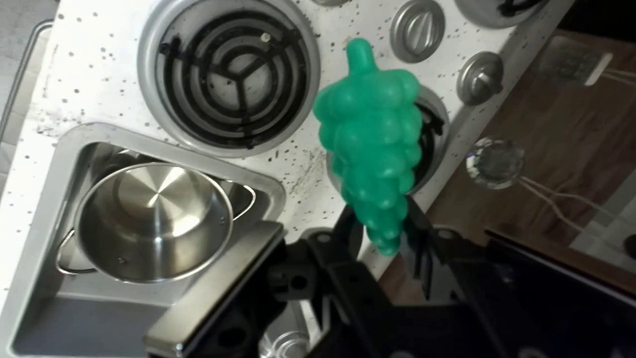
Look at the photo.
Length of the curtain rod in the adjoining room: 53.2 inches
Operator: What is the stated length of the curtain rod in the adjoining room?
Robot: 53.2 inches
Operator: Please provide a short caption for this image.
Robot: Gripper holding green grapes above a kitchen counter
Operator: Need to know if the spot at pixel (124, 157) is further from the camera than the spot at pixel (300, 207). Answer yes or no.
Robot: no
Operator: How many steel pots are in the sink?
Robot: One pot
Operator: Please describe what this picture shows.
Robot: A black robotic gripper holds a green object shaped like a bunch of grapes above a toy-style kitchen counter with stove burners, control knobs and a grey sink containing a shiny steel pot.
